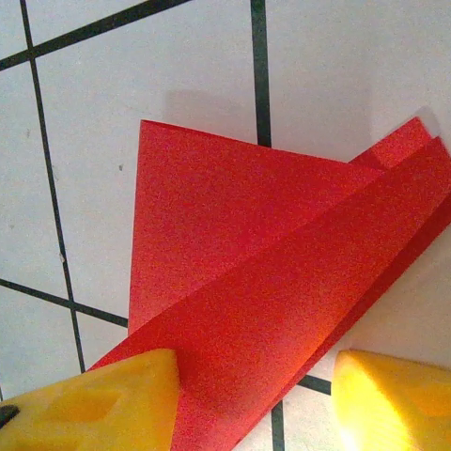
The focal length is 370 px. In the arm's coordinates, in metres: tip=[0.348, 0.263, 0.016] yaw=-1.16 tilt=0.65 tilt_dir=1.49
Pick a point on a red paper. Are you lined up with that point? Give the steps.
Red paper: pixel (270, 282)
Spot straight below the gripper: (258, 366)
Offset right in the picture ~ 0.006 m
Offset up in the picture ~ 0.024 m
Picture right, in the arm's axes = (cos(yaw), sin(yaw)) = (cos(-1.16), sin(-1.16)) = (0.399, -0.917)
Picture up, in the arm's axes = (-sin(yaw), cos(yaw)) = (0.917, 0.399)
Move = offset right * picture right + offset up * picture up = 0.006 * (0.399, -0.917) + 0.024 * (0.917, 0.399) = (0.024, 0.004) m
New position = tip + move = (0.348, 0.263) + (0.024, 0.004) = (0.372, 0.267) m
Length of the move = sqrt(0.024**2 + 0.004**2) = 0.024 m
Lined up (within 0.02 m)? 0.024 >= 0.02, so no
